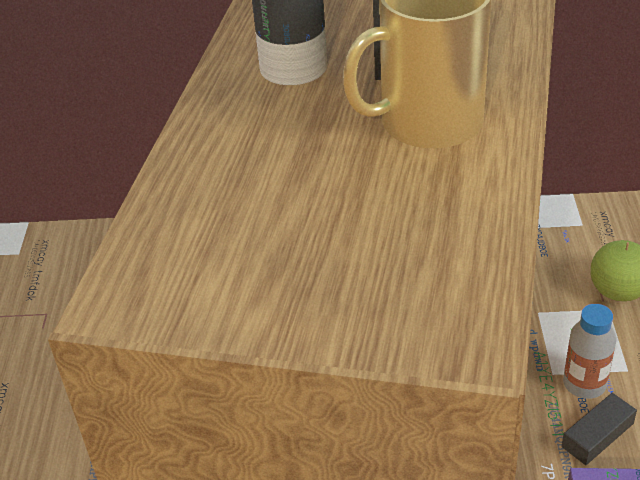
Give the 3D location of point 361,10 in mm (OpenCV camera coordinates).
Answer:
(39, -218, 956)

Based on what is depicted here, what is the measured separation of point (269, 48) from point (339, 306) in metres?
0.280

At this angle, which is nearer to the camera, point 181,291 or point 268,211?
point 181,291

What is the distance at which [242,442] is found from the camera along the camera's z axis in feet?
2.275

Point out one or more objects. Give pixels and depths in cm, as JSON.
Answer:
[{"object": "block", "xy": [598, 428], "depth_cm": 97.0}, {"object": "bottle", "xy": [590, 352], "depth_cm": 98.2}]

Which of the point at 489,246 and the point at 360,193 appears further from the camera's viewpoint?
the point at 360,193

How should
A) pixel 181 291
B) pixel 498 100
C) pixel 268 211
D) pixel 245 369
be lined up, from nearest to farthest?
pixel 245 369 → pixel 181 291 → pixel 268 211 → pixel 498 100

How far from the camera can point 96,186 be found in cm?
248.9

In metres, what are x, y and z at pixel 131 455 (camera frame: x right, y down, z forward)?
(-0.138, 0.157, 0.734)

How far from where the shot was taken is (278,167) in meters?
0.783

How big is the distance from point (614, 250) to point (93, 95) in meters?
1.986

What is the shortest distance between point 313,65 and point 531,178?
0.222m

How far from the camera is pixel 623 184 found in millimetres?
2378

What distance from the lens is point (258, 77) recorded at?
880mm

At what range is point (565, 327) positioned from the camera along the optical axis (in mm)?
1101

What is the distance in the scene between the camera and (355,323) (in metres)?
0.656

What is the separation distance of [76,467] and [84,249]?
32.7cm

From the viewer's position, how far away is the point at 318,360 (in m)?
0.634
